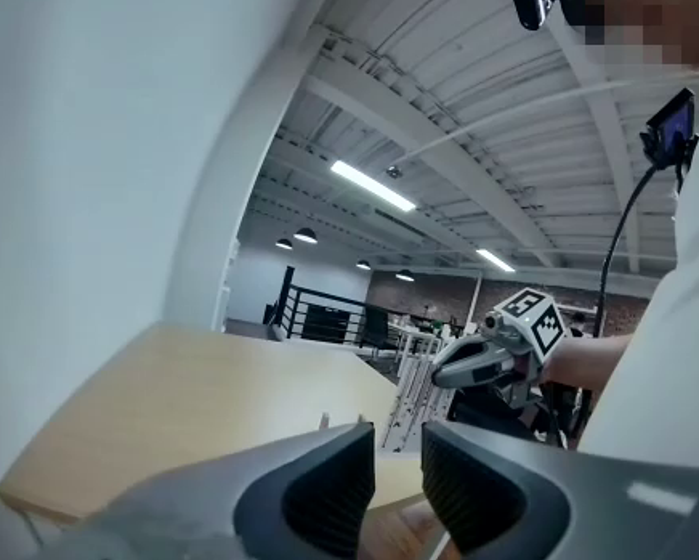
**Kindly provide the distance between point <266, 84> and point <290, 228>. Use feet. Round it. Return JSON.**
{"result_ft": 13}

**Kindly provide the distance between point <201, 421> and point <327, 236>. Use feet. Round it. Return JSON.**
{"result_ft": 16}

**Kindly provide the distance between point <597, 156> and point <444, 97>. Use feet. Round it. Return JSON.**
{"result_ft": 6}

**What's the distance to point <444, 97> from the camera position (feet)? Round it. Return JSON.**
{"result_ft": 6}

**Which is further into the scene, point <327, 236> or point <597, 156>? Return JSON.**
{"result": "point <327, 236>"}

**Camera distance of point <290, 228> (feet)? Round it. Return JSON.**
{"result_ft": 17}

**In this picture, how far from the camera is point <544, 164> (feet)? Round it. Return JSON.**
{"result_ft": 7}

